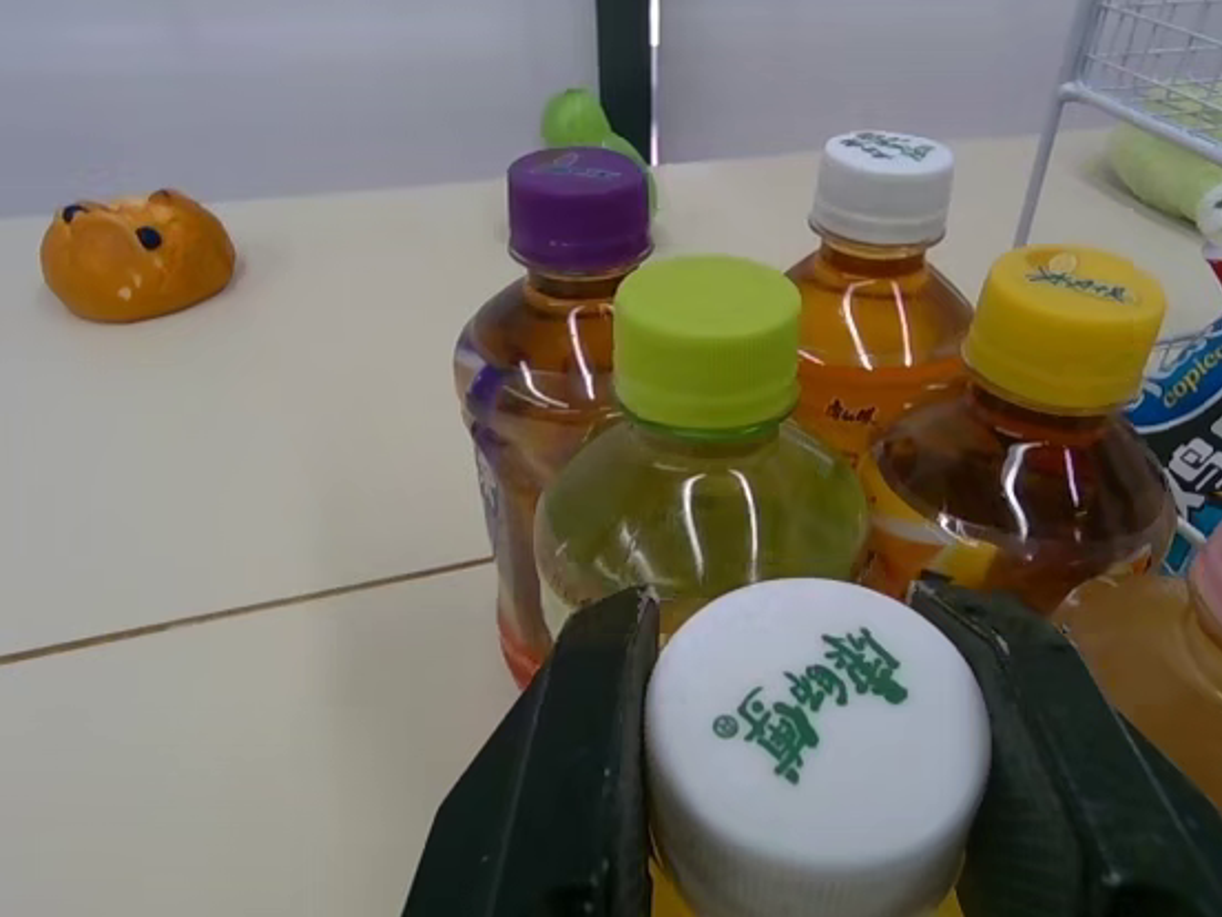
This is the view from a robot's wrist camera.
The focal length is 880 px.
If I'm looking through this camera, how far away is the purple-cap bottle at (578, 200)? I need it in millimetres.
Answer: about 171mm
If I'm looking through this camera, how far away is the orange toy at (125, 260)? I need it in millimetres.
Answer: about 414mm
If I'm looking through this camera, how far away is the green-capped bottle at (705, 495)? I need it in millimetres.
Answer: about 142mm
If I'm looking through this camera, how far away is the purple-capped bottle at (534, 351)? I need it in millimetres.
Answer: about 188mm
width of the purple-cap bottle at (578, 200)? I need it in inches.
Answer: about 1.1in
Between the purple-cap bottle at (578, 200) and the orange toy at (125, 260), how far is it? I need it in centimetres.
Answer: about 35.9cm
